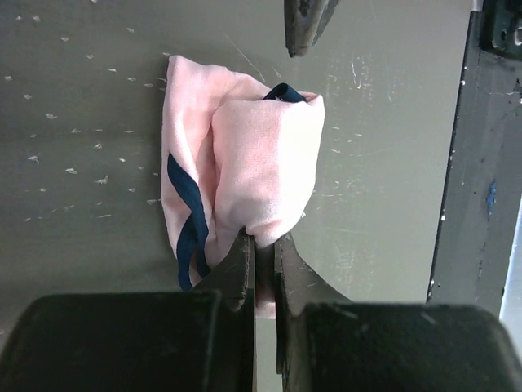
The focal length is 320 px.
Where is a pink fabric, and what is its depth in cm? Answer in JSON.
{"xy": [249, 149], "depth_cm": 11.6}
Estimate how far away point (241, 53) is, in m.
0.145
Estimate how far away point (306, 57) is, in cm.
16.3
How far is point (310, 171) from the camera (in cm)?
12.5
